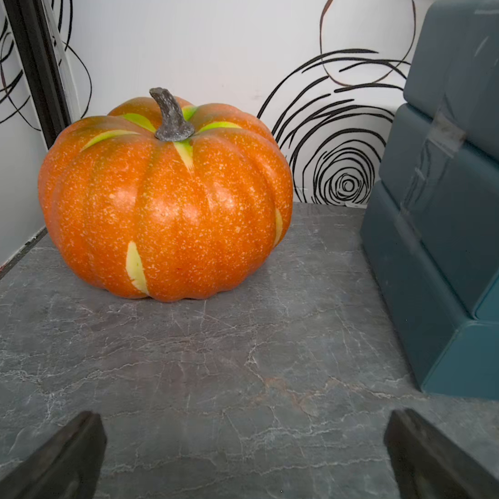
Estimate how much forward motion is left before the fingertips draw level with the drawer @ [470, 357].
Answer:
about 0.088 m
How far to the side of the end effector does the drawer @ [470, 357] lie?
Answer:
right 0.150 m
